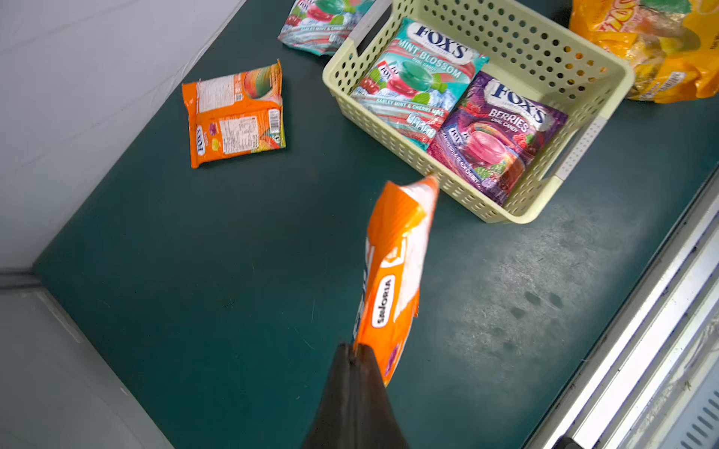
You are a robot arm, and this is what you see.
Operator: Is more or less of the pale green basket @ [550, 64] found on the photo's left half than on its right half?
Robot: less
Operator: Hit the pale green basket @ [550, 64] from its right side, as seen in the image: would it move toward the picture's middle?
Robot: yes
